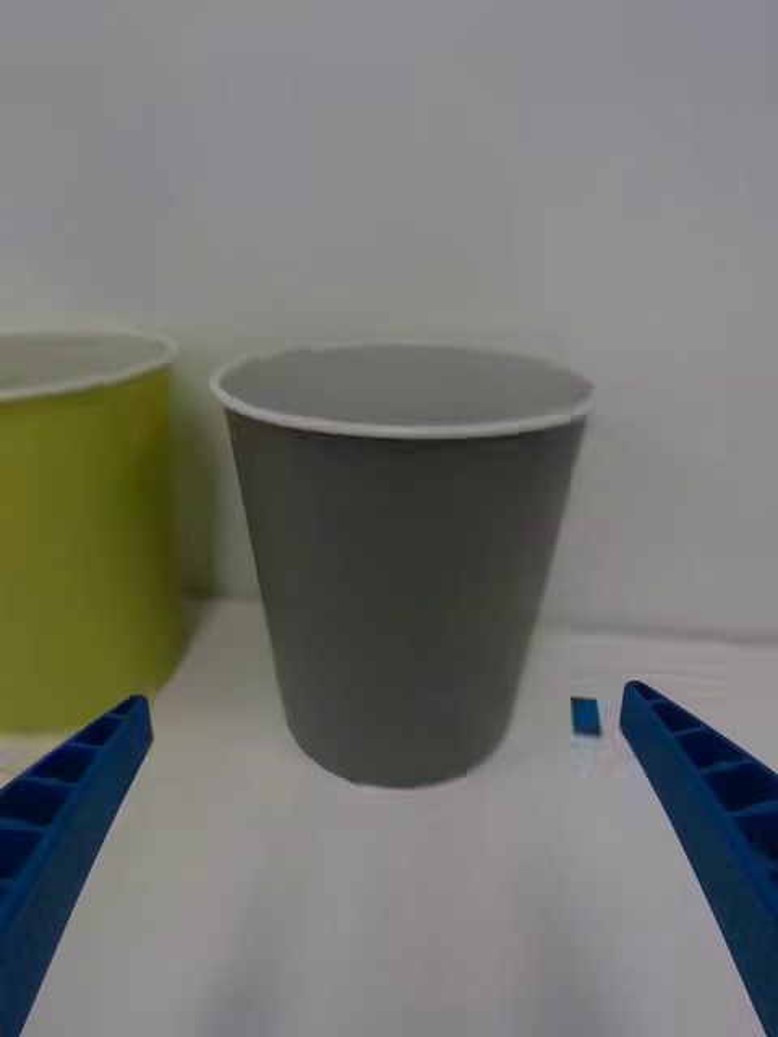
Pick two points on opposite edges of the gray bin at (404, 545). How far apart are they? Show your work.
True size ≈ 27.7 cm
Edges: (401, 347), (401, 785)
Size in pixels = 785 − 347 = 438 px
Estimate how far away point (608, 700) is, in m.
0.456
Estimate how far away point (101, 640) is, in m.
0.398
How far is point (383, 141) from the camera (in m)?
0.385
